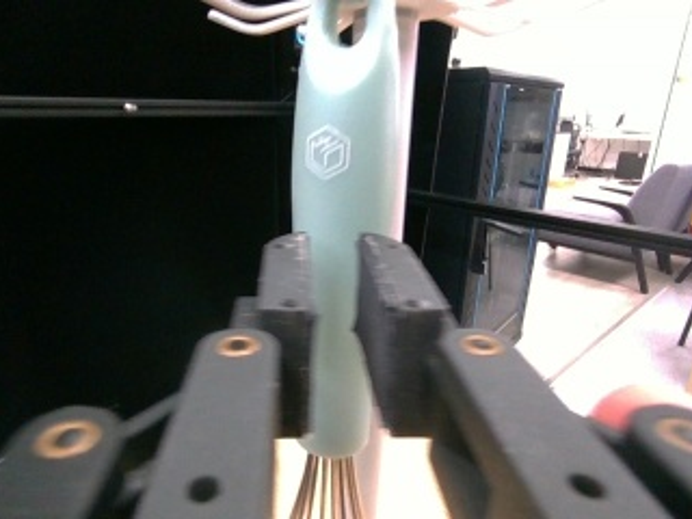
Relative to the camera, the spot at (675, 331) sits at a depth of 8.0 feet.
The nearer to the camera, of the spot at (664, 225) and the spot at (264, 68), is the spot at (264, 68).
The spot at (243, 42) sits 4.0 feet from the camera.
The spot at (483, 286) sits 5.9 feet from the camera.
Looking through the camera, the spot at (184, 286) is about 4.2 feet away.
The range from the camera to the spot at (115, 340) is 3.9 feet.
